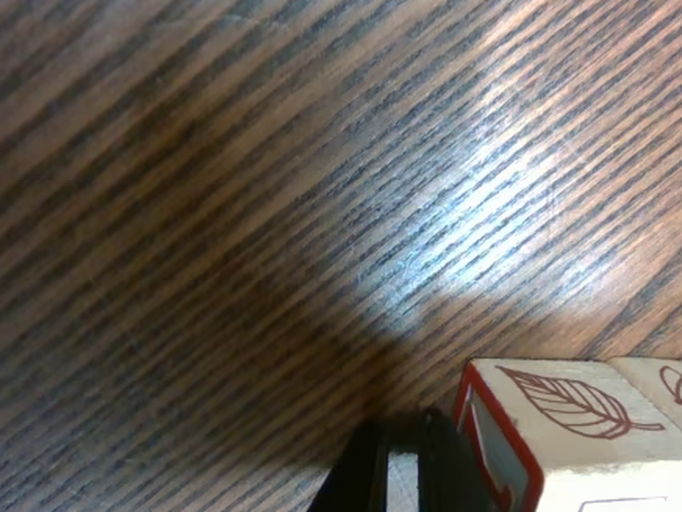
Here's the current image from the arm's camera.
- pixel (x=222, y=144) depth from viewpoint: 7.2 centimeters
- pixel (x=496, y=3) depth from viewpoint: 6.9 centimeters
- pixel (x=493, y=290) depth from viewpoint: 8.7 centimeters
